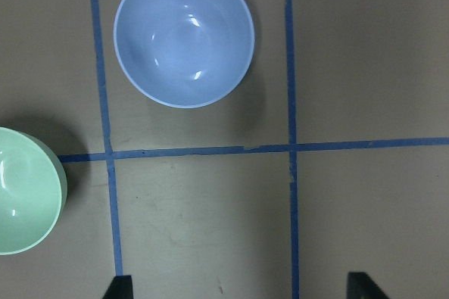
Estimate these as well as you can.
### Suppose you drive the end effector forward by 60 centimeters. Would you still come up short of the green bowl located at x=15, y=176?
No

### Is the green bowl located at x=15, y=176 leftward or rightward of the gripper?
Left

